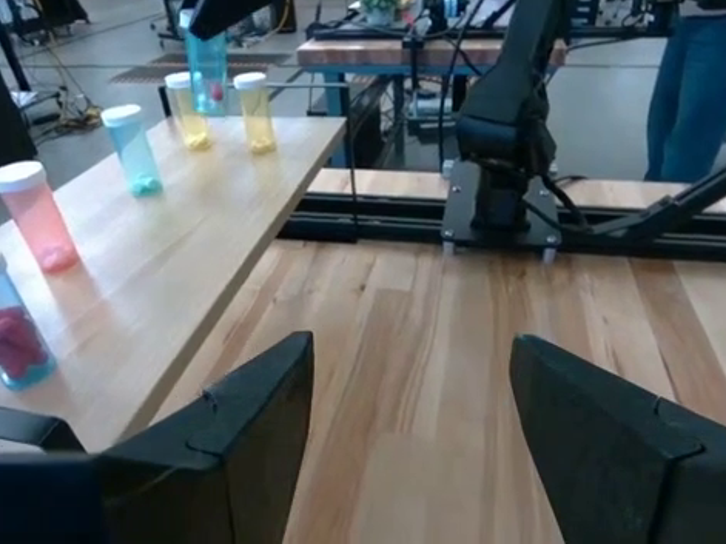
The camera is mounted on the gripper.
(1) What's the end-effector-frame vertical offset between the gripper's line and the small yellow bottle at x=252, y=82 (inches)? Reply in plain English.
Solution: Roughly 2.4 inches up.
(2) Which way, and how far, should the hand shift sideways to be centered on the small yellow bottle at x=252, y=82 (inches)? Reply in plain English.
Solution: 4.6 inches to the left.
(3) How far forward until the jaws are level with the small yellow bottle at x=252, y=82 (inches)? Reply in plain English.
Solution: Close to 13.8 inches.
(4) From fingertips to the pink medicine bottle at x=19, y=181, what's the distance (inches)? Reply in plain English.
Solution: approx 10.3 inches
